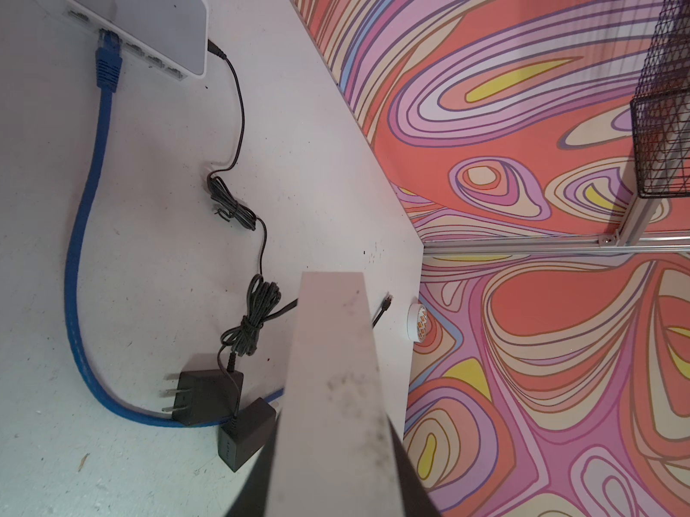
the spot at pixel (222, 150) camera range: 278 mm
the flat white switch at (158, 26) z distance from camera: 205 mm
the spot at pixel (189, 179) range from camera: 248 mm
3D distance between the flat white switch at (158, 26) and the spot at pixel (189, 179): 105 mm
depth reading for the spot at pixel (379, 80): 487 mm
depth reading for the spot at pixel (209, 140): 265 mm
the spot at pixel (663, 459) depth (from camera): 550 mm
